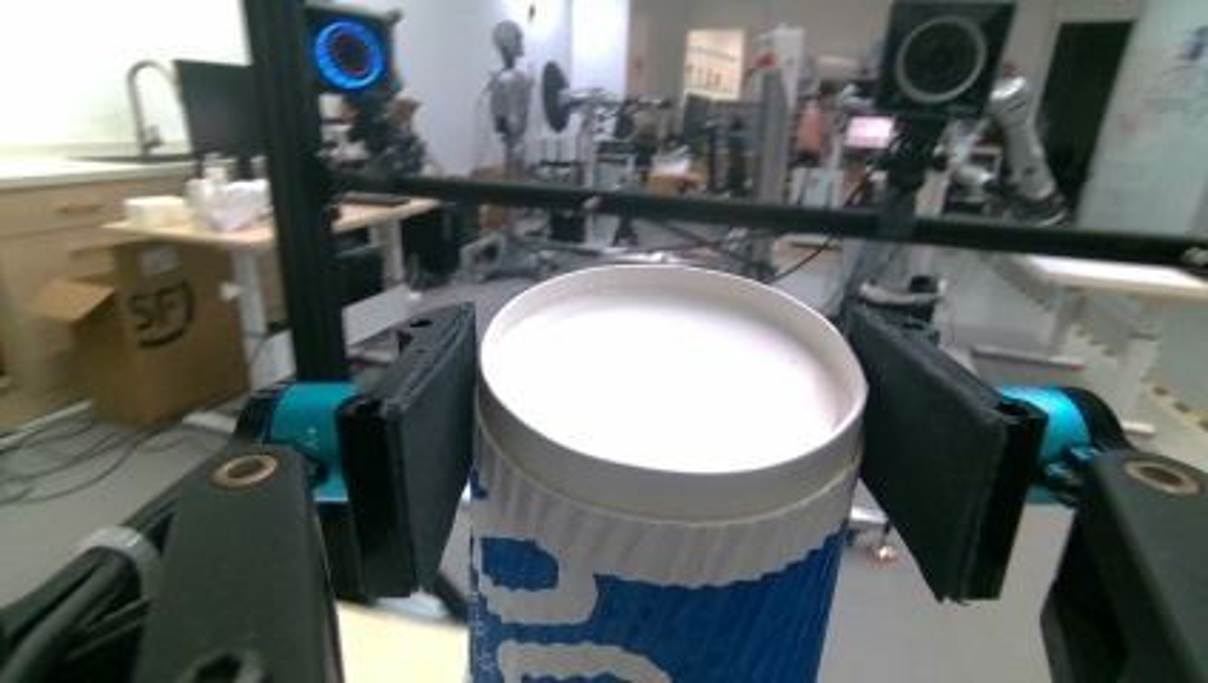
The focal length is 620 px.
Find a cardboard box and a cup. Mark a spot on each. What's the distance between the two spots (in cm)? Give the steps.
Cardboard box: at (129, 342), depth ≈ 199.8 cm
Cup: at (656, 567), depth ≈ 7.0 cm
Gap across the image ≈ 155.3 cm
Depth gap = 199.8 - 7.0 = 192.8 cm
Total distance = sqrt(gap across the image^2 + depth gap^2) = sqrt(155.3^2 + 192.8^2) = 247.6 cm
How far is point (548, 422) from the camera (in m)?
0.08
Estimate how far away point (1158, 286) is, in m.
2.19
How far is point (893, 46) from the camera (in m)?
0.73
